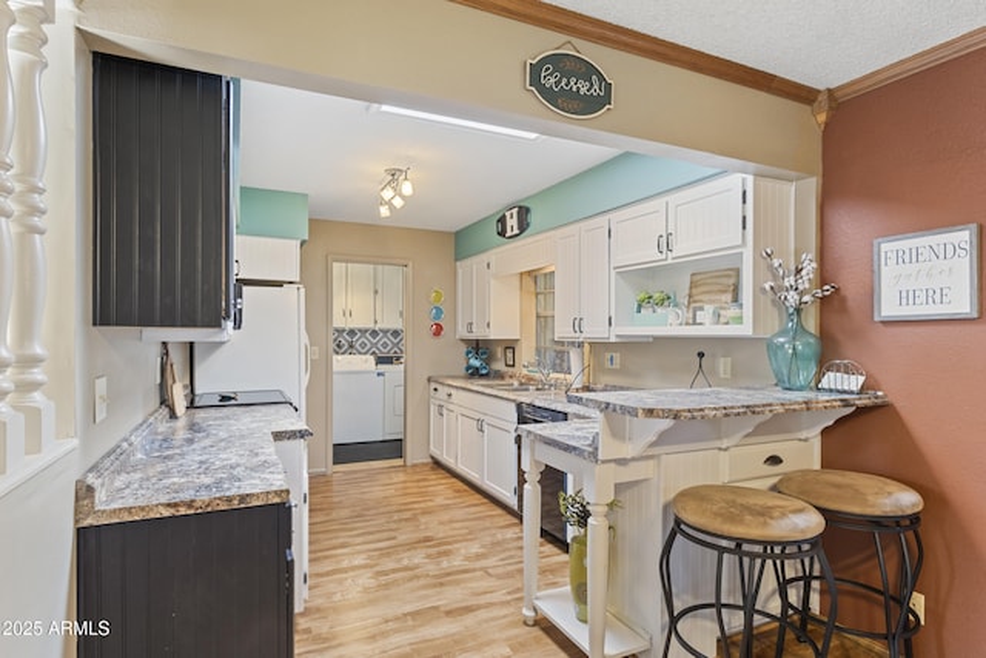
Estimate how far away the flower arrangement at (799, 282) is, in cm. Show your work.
Edge pixels: (761, 286), (837, 286)
True size: about 32.9 cm
Size in pixels = 837 - 761 = 76 px
Focal length: about 520 px
Depth = focal length * true size / size in pixels = 520 * 32.9 / 76 = 225.1 cm
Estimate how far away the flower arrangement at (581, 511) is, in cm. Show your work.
Edge pixels: (560, 492), (618, 508)
True size: about 26.6 cm
Size in pixels = sqrt((618 - 560)^2 + (508 - 492)^2) = 60 px
Depth = focal length * true size / size in pixels = 520 * 26.6 / 60 = 230.5 cm
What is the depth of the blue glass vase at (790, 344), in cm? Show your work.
Edge pixels: (793, 308), (793, 390)
True size: about 35.8 cm
Size in pixels = 390 - 308 = 82 px
Depth = focal length * true size / size in pixels = 520 * 35.8 / 82 = 227.0 cm
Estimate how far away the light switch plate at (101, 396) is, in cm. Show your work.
Edge pixels: (101, 375), (100, 422)
True size: about 12.9 cm
Size in pixels = sqrt((101 - 100)^2 + (422 - 375)^2) = 47 px
Depth = focal length * true size / size in pixels = 520 * 12.9 / 47 = 142.7 cm
